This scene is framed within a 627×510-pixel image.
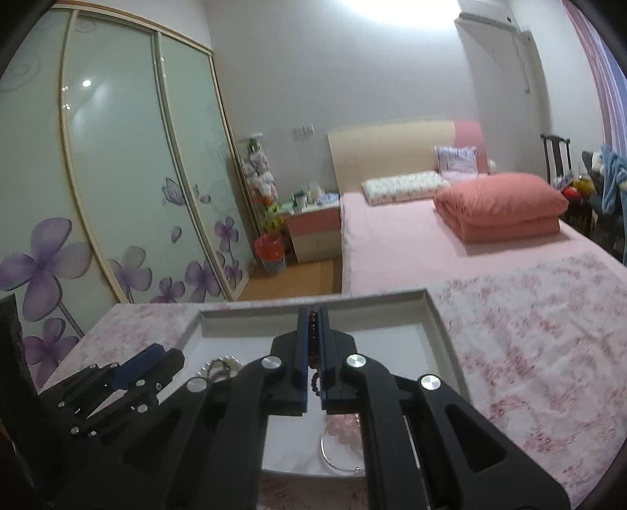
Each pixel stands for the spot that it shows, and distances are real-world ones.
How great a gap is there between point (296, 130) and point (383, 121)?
2.569 feet

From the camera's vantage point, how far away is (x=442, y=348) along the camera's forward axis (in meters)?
0.209

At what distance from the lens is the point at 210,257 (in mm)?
1596

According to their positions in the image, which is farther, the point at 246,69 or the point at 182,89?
the point at 246,69

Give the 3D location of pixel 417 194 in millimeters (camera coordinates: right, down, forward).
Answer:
(760, -442, 1589)

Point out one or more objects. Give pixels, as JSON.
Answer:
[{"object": "beads", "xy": [312, 328]}]

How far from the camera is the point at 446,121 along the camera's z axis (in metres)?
1.674

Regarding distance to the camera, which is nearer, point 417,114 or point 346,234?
point 346,234

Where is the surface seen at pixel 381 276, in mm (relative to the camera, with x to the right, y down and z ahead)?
(275, 81, 931)

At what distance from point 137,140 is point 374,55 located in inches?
78.61

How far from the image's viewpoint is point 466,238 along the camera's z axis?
0.971 metres

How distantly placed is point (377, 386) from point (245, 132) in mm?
2371

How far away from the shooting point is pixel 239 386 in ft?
0.212

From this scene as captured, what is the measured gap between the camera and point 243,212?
2.178m

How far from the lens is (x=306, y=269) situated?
2.043 m

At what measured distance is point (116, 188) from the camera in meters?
0.848

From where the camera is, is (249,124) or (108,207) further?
(249,124)

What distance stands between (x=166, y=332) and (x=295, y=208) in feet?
5.765
